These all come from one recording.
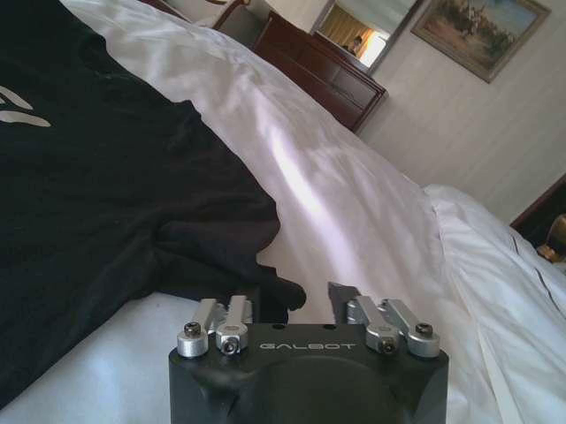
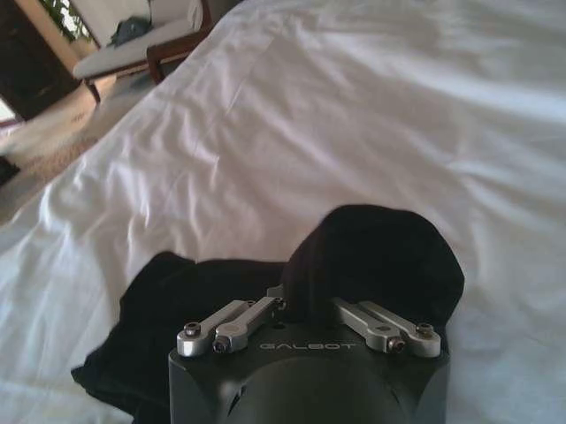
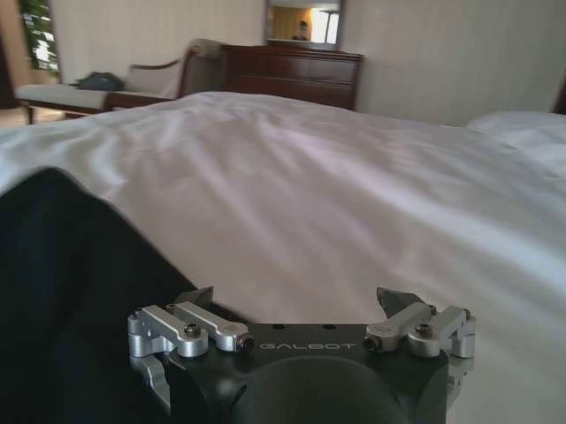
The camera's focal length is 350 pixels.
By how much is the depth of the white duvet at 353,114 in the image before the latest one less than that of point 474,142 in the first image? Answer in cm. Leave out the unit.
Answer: 248.5
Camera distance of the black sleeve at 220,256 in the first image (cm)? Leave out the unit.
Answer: 23.7
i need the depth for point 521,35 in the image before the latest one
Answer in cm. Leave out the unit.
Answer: 46.3
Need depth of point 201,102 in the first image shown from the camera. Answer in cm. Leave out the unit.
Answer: 51.5
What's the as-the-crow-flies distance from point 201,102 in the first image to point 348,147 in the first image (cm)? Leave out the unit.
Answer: 57.0
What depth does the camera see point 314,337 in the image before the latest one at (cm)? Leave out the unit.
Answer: 13.3
